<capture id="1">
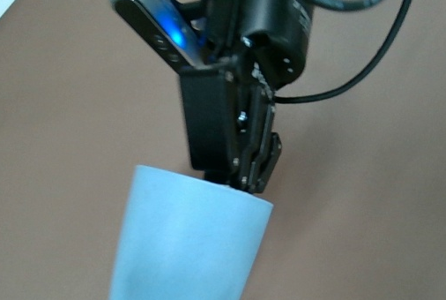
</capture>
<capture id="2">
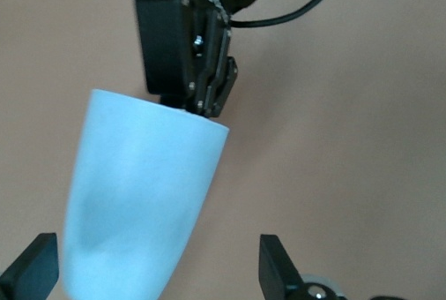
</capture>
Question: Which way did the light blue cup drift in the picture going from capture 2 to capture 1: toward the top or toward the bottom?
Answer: toward the bottom

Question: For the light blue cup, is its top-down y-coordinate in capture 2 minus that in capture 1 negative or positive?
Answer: negative

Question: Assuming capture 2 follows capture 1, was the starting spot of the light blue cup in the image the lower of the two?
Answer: yes

